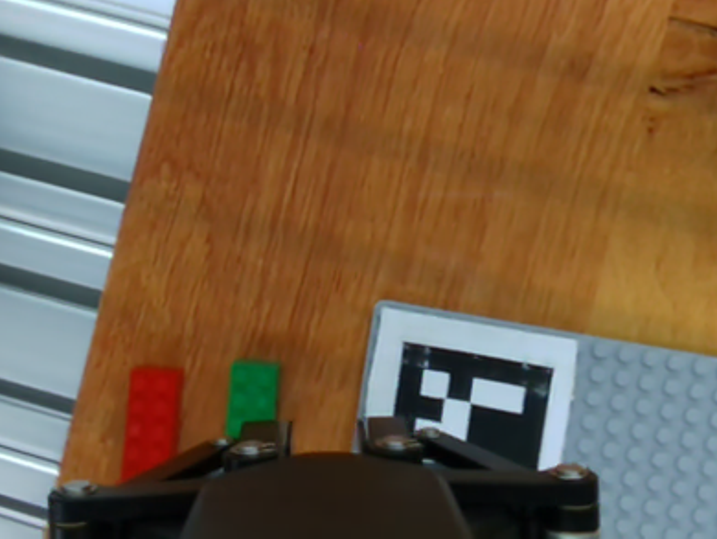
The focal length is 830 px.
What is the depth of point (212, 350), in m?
0.29
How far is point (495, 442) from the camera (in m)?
0.28
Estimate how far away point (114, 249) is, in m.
0.29
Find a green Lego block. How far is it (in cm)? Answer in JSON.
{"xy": [254, 374], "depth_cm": 28.1}
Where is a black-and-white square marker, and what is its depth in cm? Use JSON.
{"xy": [475, 379], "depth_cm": 27.8}
